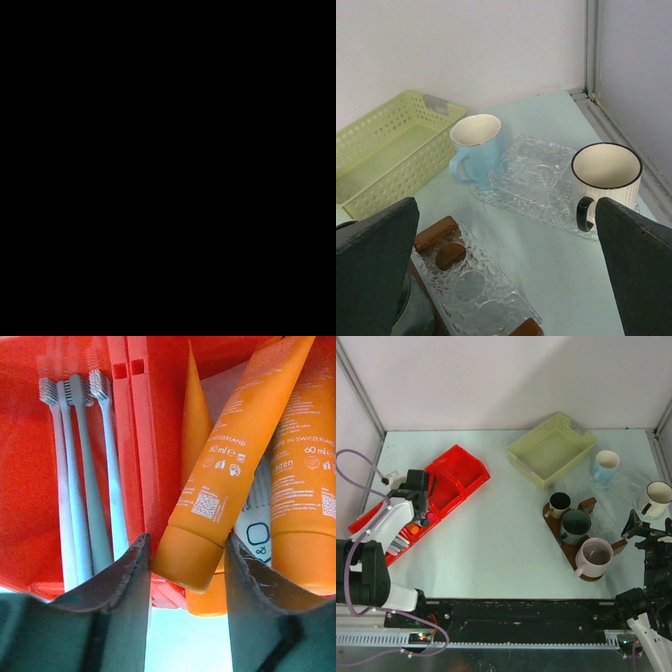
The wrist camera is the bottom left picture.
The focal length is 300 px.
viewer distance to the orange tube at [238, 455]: 0.131 m.
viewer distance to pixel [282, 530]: 0.126 m.
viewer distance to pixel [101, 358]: 0.197 m.
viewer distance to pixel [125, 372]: 0.149 m.
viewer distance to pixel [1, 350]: 0.179 m.
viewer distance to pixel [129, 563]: 0.105 m.
